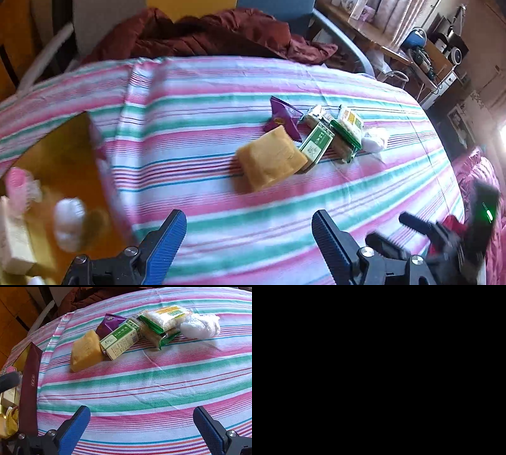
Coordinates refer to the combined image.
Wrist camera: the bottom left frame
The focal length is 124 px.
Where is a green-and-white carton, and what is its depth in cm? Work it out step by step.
Pixel: (121, 339)
Endpoints: (103, 353), (137, 325)
Apparent size = √((137 - 103)² + (353 - 325)²) = 44 px
Actual size ≈ 7.6 cm
Distance = focal length · actual size / apparent size = 124 · 7.6 / 44 = 21.4 cm
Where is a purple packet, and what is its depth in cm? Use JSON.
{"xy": [110, 324], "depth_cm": 22.9}
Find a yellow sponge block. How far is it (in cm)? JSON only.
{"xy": [85, 350], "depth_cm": 20.2}
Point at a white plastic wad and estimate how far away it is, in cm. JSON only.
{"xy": [200, 326], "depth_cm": 17.1}
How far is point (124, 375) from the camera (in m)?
0.197
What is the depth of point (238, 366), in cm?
15.7
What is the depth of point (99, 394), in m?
0.188
